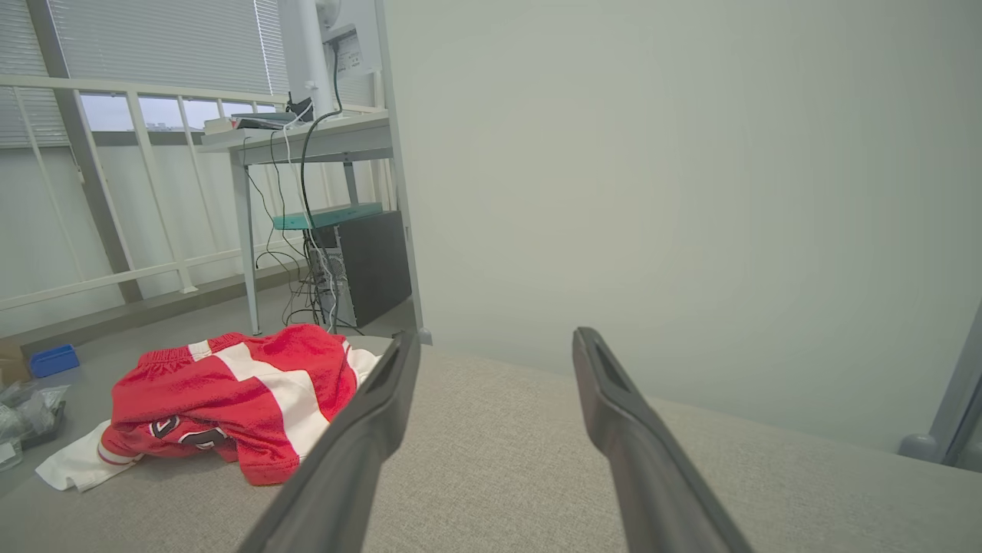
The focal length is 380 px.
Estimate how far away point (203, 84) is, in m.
2.04
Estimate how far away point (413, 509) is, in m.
0.28
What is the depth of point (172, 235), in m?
1.96
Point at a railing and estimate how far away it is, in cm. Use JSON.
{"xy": [192, 93], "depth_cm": 195.4}
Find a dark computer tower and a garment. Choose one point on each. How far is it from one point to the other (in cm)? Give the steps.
Dark computer tower: at (363, 243), depth ≈ 159.8 cm
Garment: at (236, 394), depth ≈ 34.1 cm
Difference in the image plane ≈ 46.6 cm
Depth difference = 159.8 - 34.1 = 125.7 cm
Total distance = √(difference in the image plane² + depth difference²) = √(46.6² + 125.7²) = 134.1 cm
